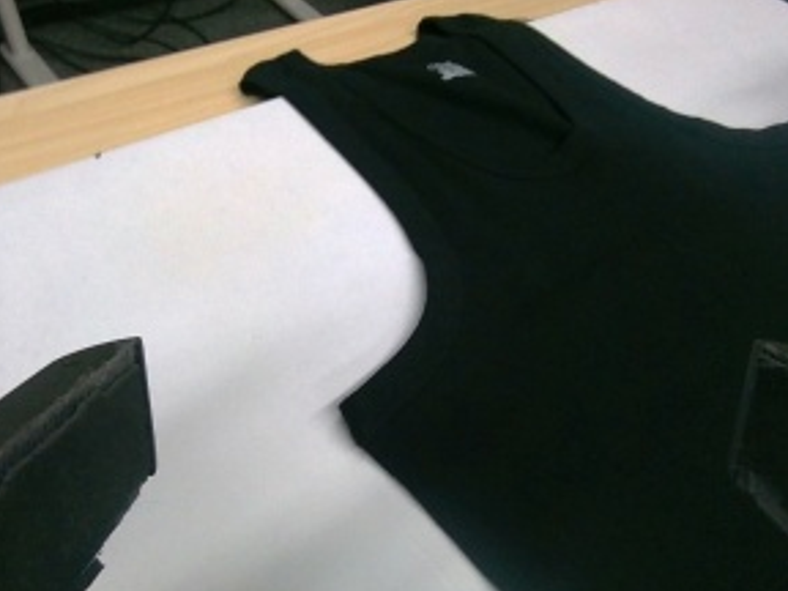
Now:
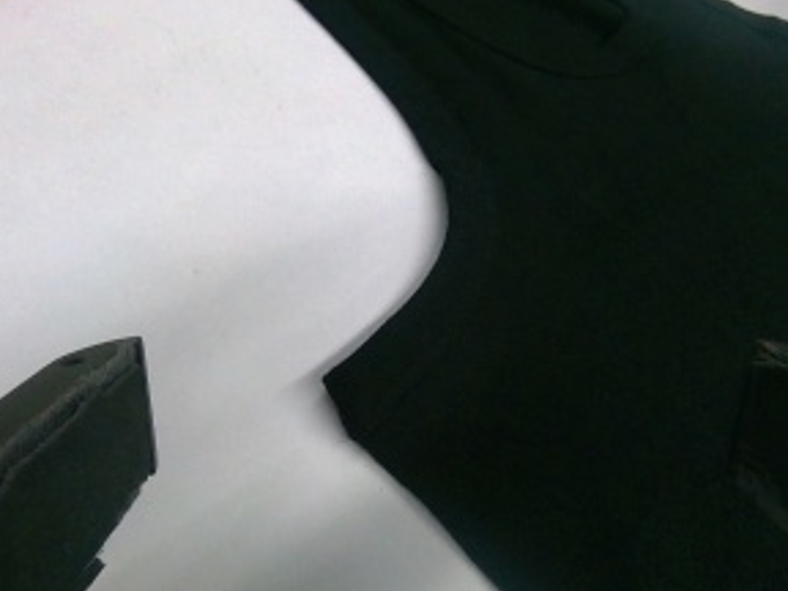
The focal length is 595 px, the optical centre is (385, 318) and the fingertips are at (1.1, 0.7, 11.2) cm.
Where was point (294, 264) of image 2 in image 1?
[318, 329]
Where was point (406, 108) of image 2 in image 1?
[401, 213]
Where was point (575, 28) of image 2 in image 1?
[532, 140]
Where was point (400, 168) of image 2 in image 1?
[395, 258]
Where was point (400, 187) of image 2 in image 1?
[395, 272]
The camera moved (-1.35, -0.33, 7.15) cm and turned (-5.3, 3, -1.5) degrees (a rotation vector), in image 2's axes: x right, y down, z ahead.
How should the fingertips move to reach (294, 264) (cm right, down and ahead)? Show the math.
In image 1: (318, 329)
Lens distortion: small
With the camera's turn undone = (318, 329) rotated by (5.3, -3, 1.5) degrees = (286, 272)
Shift in x = 286 - 294 = -8 px, too small to triangulate
Estimated depth ~ 16.1 cm
Right of the camera = (x - centre x) * depth / focal length = (294 - 385) * 16.1 / 595 = -2.5 cm
Down from the camera = (y - centre y) * depth / focal length = (264 - 318) * 16.1 / 595 = -1.5 cm
Offset = (right, down, depth) - fingertips = (-2.5, -1.5, 16.1) - (1.1, 0.7, 11.2) = (-3.6, -2.2, 4.9) cm
Between the fingers? no
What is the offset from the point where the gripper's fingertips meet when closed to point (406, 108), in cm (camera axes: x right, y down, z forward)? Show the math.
In image 1: (401, 213)
Lens distortion: small
With the camera's turn undone = (401, 213) rotated by (5.3, -3, 1.5) degrees = (373, 155)
Shift in y = 155 - 108 = 47 px
Pixels from centre = 155 - 318 = -163 px
Depth = (focal length * move down - pixels from centre * move ahead) / shift = (595 * (-0.33) - (-163) * 7.15) / 47 = (-196.35 - (-1165.45)) / 47 = 969.1 / 47 = 20.6 cm
Right of the camera = (x - centre x) * depth / focal length = (406 - 385) * 20.6 / 595 = 0.7 cm
Down from the camera = (y - centre y) * depth / focal length = (108 - 318) * 20.6 / 595 = -7.3 cm
Offset = (right, down, depth) - fingertips = (0.7, -7.3, 20.6) - (1.1, 0.7, 11.2) = (-0.4, -8.0, 9.4) cm
Between the fingers? no
